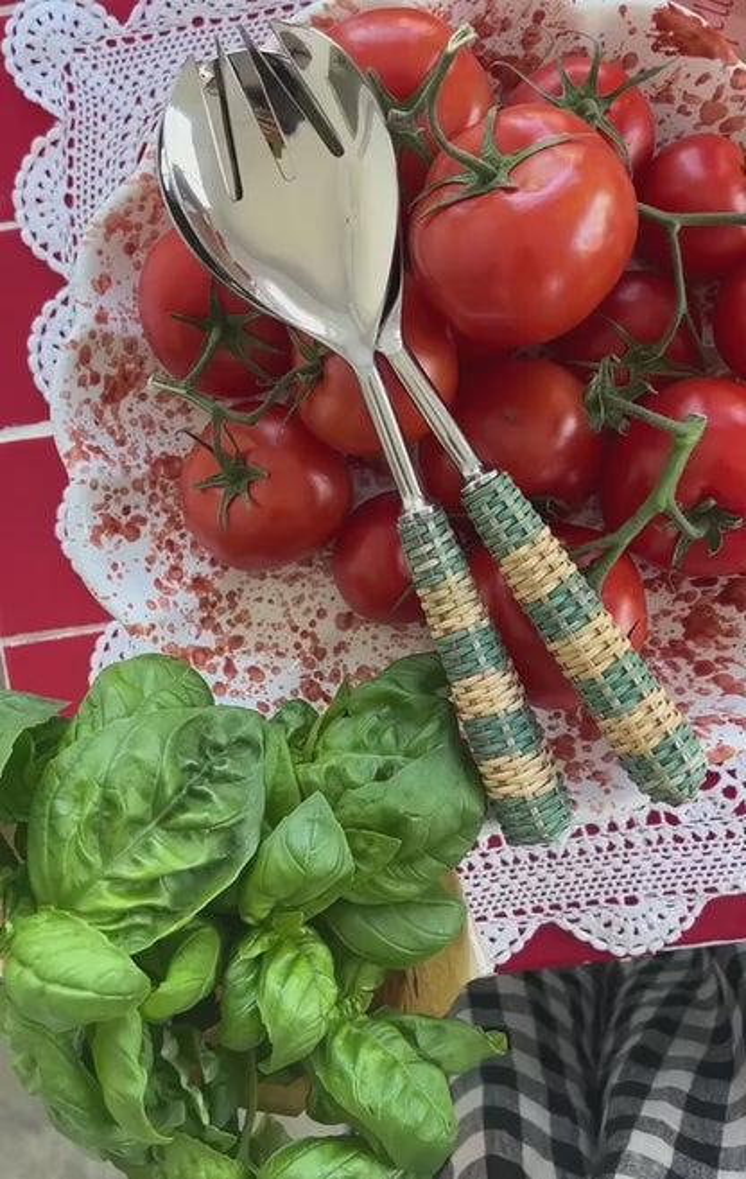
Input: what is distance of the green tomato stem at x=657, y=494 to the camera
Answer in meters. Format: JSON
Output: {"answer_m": 0.54}
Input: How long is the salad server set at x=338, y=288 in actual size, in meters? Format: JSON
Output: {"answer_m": 0.26}
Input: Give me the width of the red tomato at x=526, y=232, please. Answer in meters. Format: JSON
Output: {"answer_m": 0.07}
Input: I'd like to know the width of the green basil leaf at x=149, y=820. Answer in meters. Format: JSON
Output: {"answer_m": 0.06}
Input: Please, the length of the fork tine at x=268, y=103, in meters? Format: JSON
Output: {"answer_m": 0.05}
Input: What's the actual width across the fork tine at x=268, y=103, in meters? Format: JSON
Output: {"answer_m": 0.01}
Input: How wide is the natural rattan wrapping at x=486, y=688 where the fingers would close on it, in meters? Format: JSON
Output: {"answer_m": 0.02}
